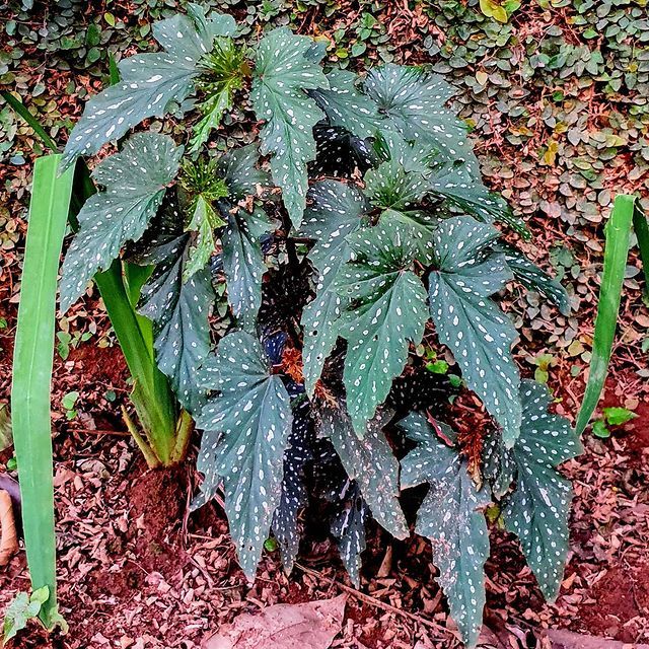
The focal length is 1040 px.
Input: Estimate the physical length of the leaf cluster from the picture. (in cm) Reply in plain English.
Output: The longest visible dimension of the leaf cluster is 52.5 centimetres.
Input: For this image, determine the depth of the twig located at (376, 602). (in cm) Reply in plain English.
Output: From the lens, the twig located at (376, 602) is about 90.6 centimetres away.
Input: Estimate the spotted leaf located at (245, 443)'s real width, not how big it looks in the image. (in cm) Reply in plain English.
Output: The estimated width of the spotted leaf located at (245, 443) is 6.4 centimetres.
Input: Quick one: depth of the blade of grass located at (40, 373) in cm? Reply in plain English.
Output: The blade of grass located at (40, 373) is at a depth of 76.2 centimetres.
Input: Tell me the actual length of the twig located at (376, 602). (in cm) Reply in plain English.
Output: Measured along its longest side, the twig located at (376, 602) is about 15.5 centimetres.
Input: From this vantage point, how far off is the fallen leaf located at (284, 627) in cm? Reply in plain English.
Output: The fallen leaf located at (284, 627) lies at roughly 87.8 centimetres from the camera.
Input: Estimate the real-world distance between the twig located at (376, 602) and the fallen leaf located at (284, 627). (in cm) Reply in plain English.
Output: Measured point to point, the twig located at (376, 602) and the fallen leaf located at (284, 627) are 8.5 centimetres apart.
